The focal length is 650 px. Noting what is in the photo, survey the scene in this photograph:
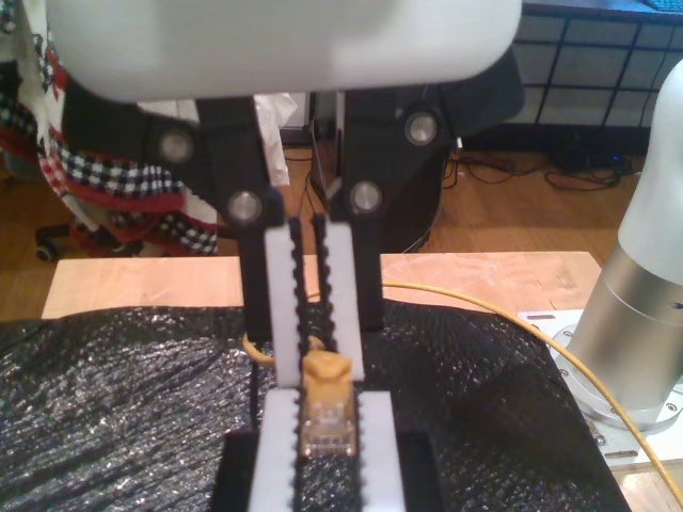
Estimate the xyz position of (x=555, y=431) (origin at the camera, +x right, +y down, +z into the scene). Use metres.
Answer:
(0.149, 0.119, 0.459)

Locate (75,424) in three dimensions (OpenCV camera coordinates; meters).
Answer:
(-0.175, 0.107, 0.430)

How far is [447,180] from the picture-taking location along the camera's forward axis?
2299 mm

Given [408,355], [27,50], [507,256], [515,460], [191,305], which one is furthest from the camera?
[27,50]

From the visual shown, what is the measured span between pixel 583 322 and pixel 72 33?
1.770 ft

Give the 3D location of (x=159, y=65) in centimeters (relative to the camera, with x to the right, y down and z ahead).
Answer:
(-2.8, -3.0, 10.0)

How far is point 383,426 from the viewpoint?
11.9cm

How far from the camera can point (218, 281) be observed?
2.224 feet

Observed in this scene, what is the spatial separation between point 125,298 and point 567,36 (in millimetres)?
1910

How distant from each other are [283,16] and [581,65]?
2.338m

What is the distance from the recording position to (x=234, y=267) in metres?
0.696

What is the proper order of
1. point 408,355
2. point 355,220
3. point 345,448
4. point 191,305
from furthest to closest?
point 191,305, point 408,355, point 355,220, point 345,448

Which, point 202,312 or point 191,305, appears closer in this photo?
point 202,312

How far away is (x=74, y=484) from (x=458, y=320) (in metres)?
0.306

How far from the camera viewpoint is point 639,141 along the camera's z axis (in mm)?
2464

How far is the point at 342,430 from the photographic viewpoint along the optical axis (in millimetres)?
123

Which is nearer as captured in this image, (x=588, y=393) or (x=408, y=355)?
(x=408, y=355)

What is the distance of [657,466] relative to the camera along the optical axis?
486 mm

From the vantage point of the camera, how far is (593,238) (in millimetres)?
2111

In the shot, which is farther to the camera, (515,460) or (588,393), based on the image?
(588,393)

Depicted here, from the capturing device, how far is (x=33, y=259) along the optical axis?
5.896 feet

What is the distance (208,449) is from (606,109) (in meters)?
2.281

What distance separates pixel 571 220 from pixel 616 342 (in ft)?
5.740
